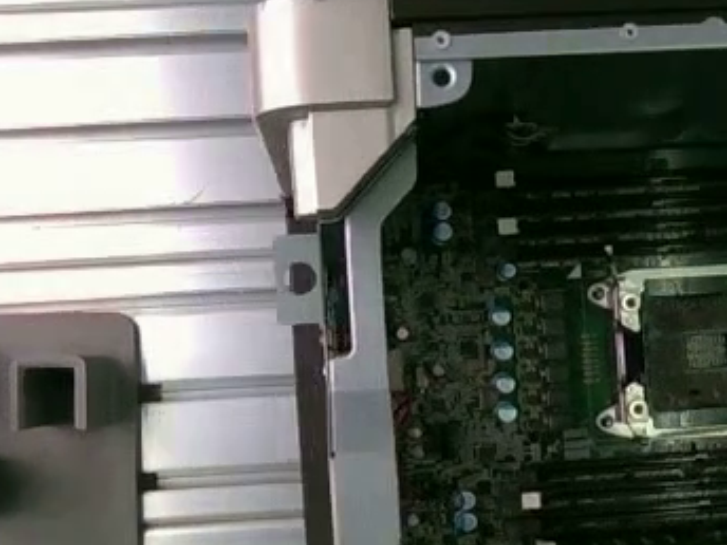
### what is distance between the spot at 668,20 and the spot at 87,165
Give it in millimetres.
Roughly 263 mm.

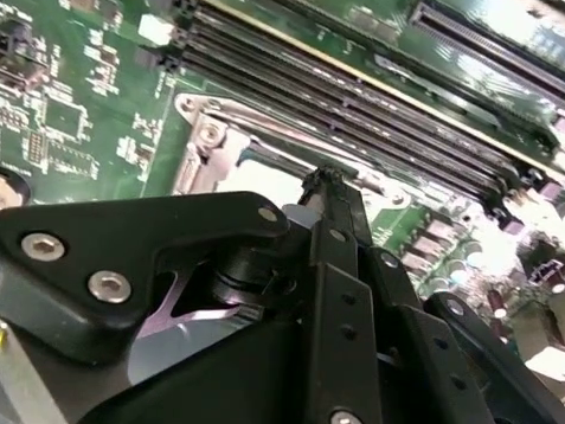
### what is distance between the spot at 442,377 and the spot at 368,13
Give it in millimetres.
Roughly 123 mm.

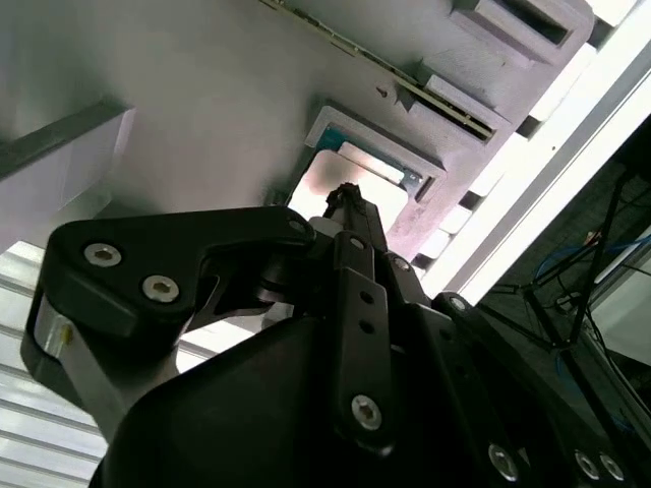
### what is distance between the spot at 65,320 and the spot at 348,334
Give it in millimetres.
Roughly 53 mm.

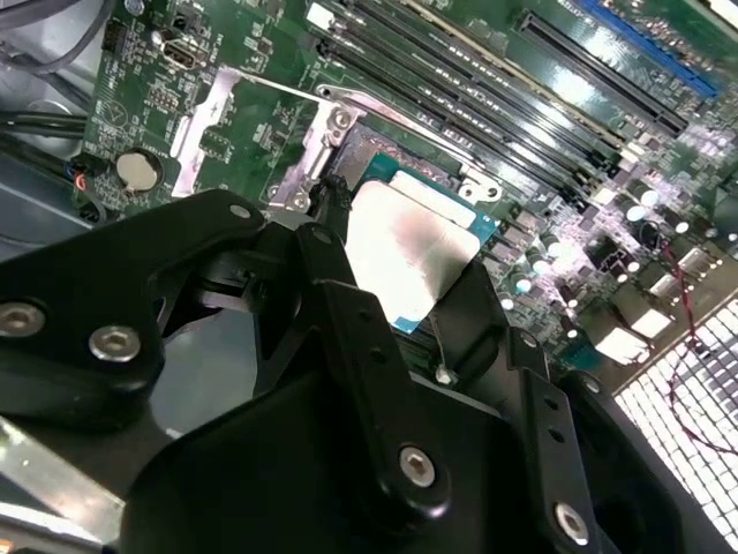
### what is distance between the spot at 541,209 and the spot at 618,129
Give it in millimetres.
Roughly 50 mm.

